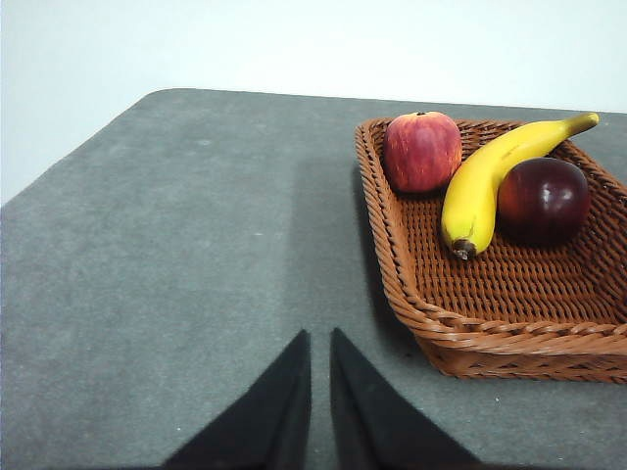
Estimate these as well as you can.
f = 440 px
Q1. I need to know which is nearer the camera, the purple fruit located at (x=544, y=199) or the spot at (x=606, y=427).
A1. The spot at (x=606, y=427).

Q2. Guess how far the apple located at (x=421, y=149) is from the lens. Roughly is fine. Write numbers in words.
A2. Three hundred seventy-two millimetres.

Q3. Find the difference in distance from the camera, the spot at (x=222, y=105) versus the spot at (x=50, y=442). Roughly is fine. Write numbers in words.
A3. Four hundred fifty-two millimetres.

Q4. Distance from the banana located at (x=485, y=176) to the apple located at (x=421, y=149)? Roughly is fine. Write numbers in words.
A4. Fifty-six millimetres.

